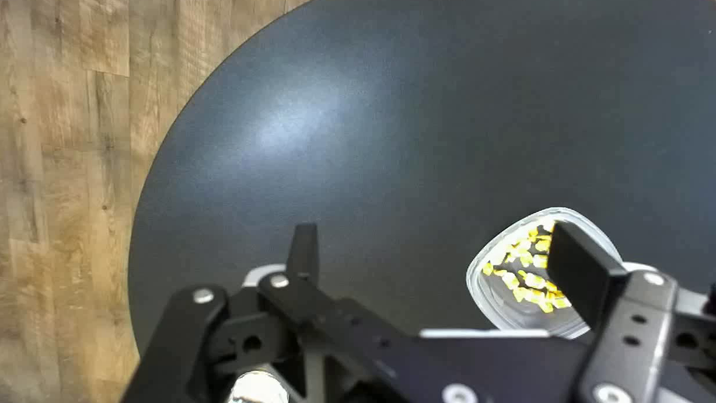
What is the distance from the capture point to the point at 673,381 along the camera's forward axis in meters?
0.64

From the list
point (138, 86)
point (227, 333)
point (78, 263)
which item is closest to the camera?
point (227, 333)

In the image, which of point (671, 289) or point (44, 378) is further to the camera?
point (44, 378)

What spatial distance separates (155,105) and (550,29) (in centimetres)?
129.5

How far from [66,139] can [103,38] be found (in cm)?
38.3

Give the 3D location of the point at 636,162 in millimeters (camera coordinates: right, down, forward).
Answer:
(348, -49, 537)

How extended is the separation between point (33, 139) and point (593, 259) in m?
1.83

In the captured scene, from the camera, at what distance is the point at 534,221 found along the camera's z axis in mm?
525

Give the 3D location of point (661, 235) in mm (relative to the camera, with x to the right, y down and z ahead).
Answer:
(397, 44, 562)

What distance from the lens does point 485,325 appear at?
2.063 feet

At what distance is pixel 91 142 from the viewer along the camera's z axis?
148.5 cm

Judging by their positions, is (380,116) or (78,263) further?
(78,263)

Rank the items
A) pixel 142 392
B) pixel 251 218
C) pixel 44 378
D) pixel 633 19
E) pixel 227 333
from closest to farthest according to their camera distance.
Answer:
pixel 142 392 < pixel 227 333 < pixel 633 19 < pixel 251 218 < pixel 44 378

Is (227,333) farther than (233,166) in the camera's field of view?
No

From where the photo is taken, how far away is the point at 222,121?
22.31 inches

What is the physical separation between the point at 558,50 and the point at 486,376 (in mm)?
517

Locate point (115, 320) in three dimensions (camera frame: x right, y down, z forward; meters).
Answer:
(-0.978, 0.480, 1.723)

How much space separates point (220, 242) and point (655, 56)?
0.60 m

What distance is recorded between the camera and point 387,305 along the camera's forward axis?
631mm

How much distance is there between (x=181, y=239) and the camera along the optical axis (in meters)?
0.63

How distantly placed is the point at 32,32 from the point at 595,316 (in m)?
1.77

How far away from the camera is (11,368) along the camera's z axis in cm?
183.3

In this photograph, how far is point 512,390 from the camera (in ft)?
0.27
